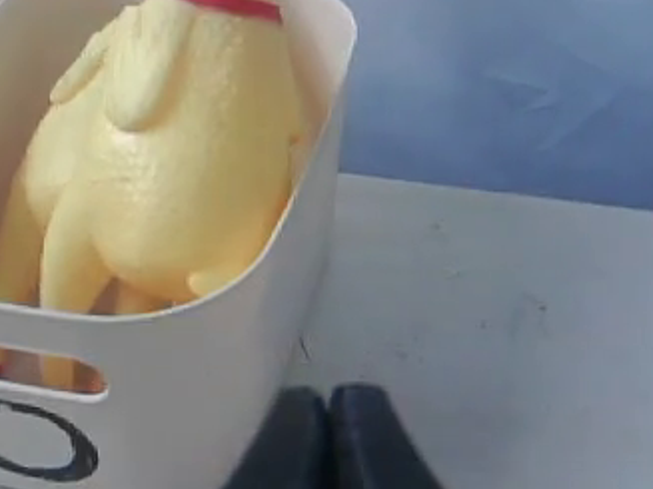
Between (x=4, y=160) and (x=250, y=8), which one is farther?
(x=4, y=160)

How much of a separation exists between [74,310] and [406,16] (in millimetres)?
347

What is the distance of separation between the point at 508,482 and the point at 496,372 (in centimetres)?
6.4

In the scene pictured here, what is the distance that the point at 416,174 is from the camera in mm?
744

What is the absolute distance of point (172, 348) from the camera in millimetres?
347

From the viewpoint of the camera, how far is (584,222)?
585mm

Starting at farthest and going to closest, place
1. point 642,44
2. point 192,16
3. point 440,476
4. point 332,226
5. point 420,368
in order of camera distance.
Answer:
1. point 642,44
2. point 332,226
3. point 420,368
4. point 440,476
5. point 192,16

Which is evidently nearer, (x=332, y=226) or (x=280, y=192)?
(x=280, y=192)

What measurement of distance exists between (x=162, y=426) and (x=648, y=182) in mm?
442

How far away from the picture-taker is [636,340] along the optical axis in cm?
51.8

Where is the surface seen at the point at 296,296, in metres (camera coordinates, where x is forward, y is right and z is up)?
(0.470, -0.014, -0.025)

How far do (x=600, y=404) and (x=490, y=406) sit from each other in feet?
0.176

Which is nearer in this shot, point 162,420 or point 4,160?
point 162,420

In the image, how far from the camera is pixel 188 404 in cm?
37.8

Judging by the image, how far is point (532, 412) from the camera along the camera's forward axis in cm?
48.3

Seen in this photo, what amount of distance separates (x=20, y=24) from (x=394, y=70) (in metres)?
0.279

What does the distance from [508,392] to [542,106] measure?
0.254m

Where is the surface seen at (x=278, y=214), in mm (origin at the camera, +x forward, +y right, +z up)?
(385, -19, 12)

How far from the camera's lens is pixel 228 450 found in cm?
42.4

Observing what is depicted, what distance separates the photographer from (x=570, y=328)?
52.3cm

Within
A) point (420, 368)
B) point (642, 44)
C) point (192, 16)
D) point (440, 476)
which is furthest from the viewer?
point (642, 44)

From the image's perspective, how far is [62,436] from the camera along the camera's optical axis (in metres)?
0.397

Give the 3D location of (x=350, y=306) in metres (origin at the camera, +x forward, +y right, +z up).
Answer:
(0.535, 0.013, -0.033)
